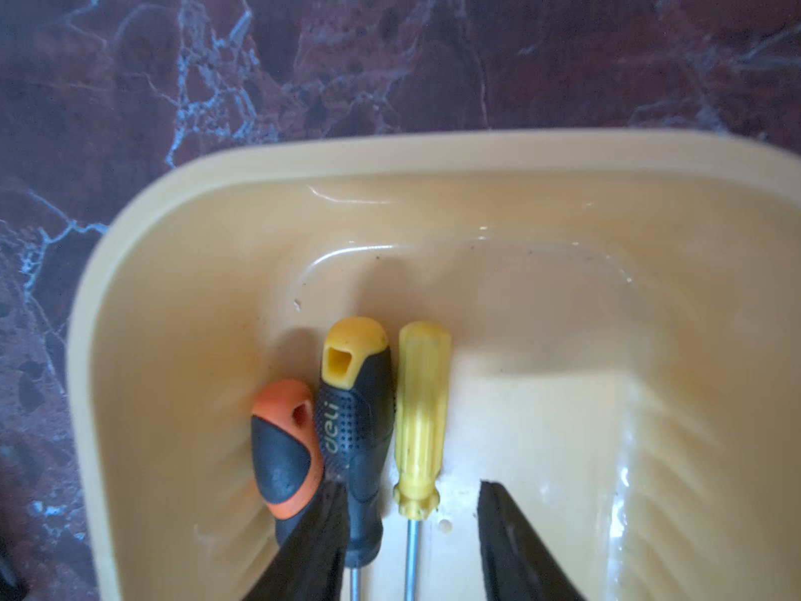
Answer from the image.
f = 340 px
Determine how far the end effector tips are from the orange-black screwdriver at (287, 456). In mm, please. Roughly is fine. Answer in JSON. -> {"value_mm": 48}
